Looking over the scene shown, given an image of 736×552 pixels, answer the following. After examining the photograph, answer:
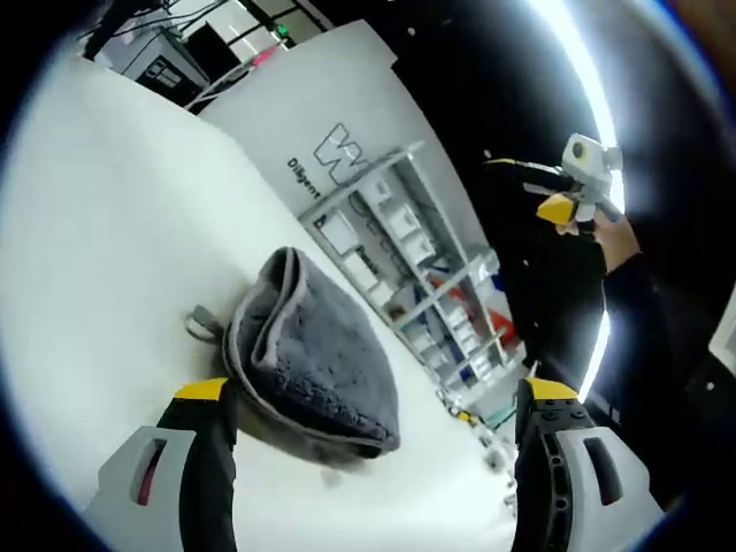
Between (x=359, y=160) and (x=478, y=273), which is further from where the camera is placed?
(x=478, y=273)

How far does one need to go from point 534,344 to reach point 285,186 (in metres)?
5.369

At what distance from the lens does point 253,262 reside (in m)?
0.292

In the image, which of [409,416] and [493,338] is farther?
[493,338]

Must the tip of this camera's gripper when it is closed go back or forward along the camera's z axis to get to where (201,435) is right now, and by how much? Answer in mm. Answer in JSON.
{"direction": "back", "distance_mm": 69}

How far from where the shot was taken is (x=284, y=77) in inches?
72.20

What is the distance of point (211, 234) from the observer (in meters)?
0.225

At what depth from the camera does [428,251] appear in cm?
247.2

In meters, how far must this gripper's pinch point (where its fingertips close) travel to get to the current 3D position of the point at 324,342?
0.054

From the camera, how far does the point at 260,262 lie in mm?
317

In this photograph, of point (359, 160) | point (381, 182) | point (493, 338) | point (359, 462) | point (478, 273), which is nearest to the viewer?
point (359, 462)

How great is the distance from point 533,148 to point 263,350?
8.534ft

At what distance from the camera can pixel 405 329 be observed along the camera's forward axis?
3.358 metres

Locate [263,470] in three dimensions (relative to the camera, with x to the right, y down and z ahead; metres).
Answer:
(-0.059, 0.107, 0.092)

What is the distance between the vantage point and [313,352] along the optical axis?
0.498 ft

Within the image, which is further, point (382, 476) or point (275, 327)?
point (382, 476)

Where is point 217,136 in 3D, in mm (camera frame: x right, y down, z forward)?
(-468, -424, 543)

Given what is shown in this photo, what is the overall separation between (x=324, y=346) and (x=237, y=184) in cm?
45.8

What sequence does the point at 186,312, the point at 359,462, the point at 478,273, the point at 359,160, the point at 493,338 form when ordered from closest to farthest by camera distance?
the point at 186,312
the point at 359,462
the point at 359,160
the point at 478,273
the point at 493,338

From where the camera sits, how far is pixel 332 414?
13.0 cm

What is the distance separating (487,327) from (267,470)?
3909 mm

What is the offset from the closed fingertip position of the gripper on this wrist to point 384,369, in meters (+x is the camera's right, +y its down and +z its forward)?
(0.015, 0.038, 0.094)

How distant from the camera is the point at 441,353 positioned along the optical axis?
3408 mm

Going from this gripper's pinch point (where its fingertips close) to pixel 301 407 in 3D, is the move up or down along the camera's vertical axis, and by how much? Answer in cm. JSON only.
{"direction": "down", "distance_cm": 2.4}

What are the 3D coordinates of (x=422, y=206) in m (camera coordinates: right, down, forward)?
(0.588, -0.801, 2.714)

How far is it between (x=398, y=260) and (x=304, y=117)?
2088mm

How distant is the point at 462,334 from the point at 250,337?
11.442ft
